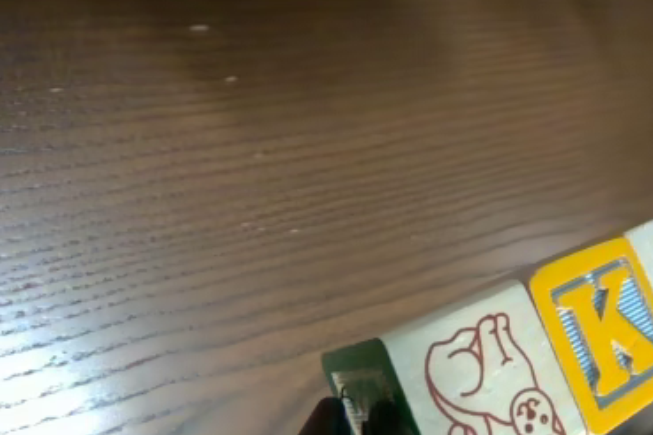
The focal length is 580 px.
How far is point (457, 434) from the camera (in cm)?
8.6
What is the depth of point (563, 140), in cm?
28.6
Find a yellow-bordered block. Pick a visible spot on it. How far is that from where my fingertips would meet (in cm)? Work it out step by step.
Where the fingertips would meet: at (351, 429), depth ≈ 9.5 cm
Yellow-bordered block: at (611, 336), depth ≈ 10.1 cm
Forward = object depth − fingertip depth = 10.1 − 9.5 = 0.6 cm
Right of the fingertips ≈ 4.6 cm
Down from the fingertips ≈ -1.4 cm
Total distance = √(forward² + right² + down²) = √(0.6² + 4.6² + (-1.4)²) = 4.8 cm
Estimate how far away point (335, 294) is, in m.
0.224
